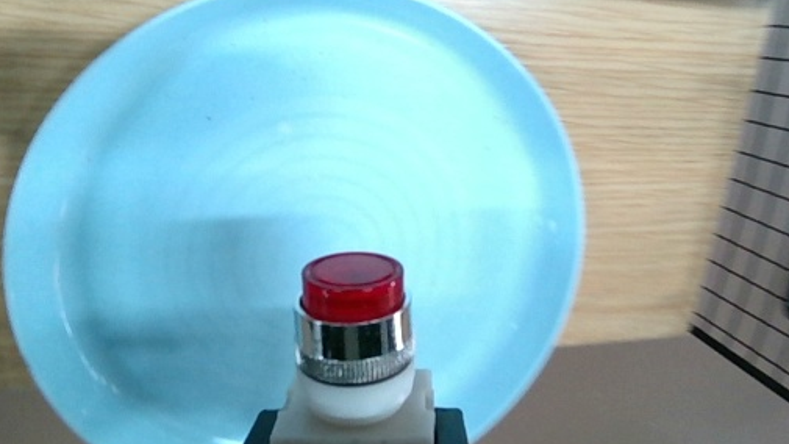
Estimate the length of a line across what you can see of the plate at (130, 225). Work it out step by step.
True span ≈ 19.0 cm
Edges: (4, 268), (578, 178)
Apparent span = √((578 − 4)² + (268 − 178)²) = 581 px
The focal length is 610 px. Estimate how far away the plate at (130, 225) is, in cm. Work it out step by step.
Distance = focal length × true span ÷ apparent span = 610 × 19.0 ÷ 581 = 19.9 cm
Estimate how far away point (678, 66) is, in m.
0.244
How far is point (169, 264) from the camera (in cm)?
20.1
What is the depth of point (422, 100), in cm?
20.8
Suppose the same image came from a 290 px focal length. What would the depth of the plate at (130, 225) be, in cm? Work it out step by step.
Distance = focal length × true span ÷ apparent span = 290 × 19.0 ÷ 581 = 9.5 cm
